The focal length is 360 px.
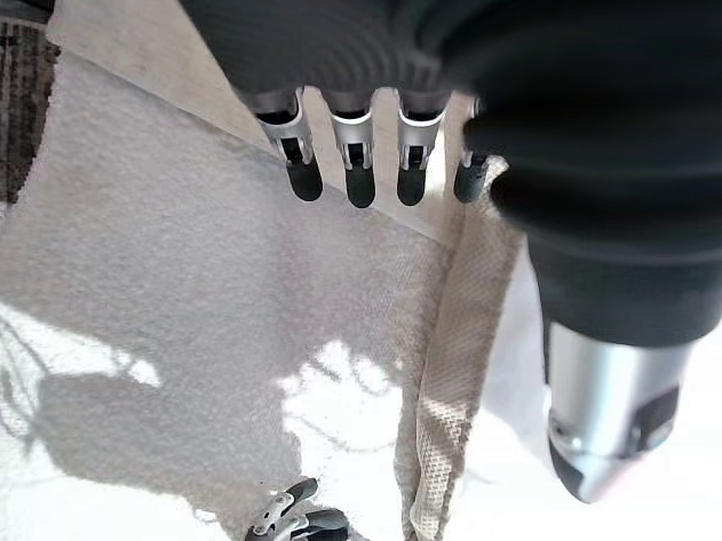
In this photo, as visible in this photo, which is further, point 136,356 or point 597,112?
point 136,356

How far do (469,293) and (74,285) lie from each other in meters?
0.304

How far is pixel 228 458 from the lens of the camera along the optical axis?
0.292 metres

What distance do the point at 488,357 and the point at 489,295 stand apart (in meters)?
0.044

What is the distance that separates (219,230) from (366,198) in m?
0.149

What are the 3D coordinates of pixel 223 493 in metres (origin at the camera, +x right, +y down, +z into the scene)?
(-0.116, 0.188, 0.293)

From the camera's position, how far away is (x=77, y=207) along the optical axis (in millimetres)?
280

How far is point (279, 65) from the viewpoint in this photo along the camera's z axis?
73 millimetres

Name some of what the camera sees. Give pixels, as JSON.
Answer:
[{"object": "woven beige strip", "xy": [451, 388]}]

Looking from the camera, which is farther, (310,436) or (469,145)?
(310,436)

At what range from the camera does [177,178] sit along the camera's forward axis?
0.919 ft

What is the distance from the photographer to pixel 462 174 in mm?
178

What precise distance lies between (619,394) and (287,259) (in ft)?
0.804

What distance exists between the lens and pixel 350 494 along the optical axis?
295 mm

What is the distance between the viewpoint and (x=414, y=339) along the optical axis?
0.947ft

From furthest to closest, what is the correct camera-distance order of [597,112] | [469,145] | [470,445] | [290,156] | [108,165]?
[108,165]
[470,445]
[290,156]
[469,145]
[597,112]

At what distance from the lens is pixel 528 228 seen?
0.222 feet

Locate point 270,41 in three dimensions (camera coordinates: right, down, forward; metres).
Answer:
(-0.016, -0.041, 0.068)
